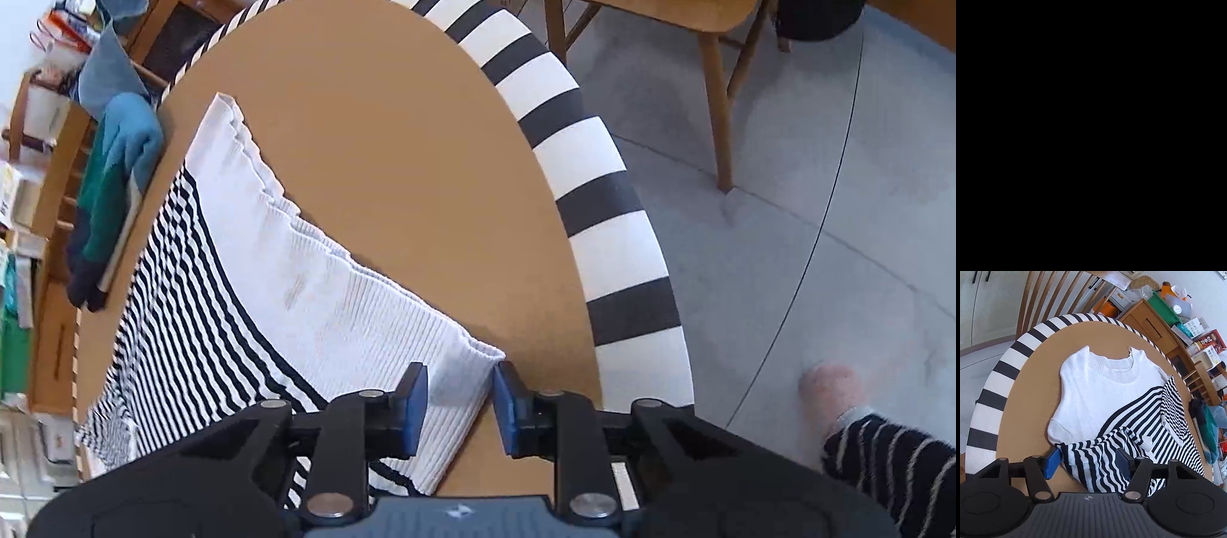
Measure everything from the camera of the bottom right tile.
The depth of the round table near [1029, 386] is 18.2 cm.
The photo places the knitted sweater near [1103, 394] at a depth of 25.2 cm.
Of the two, pixel [990, 328] and pixel [1103, 503], the farther is pixel [990, 328].
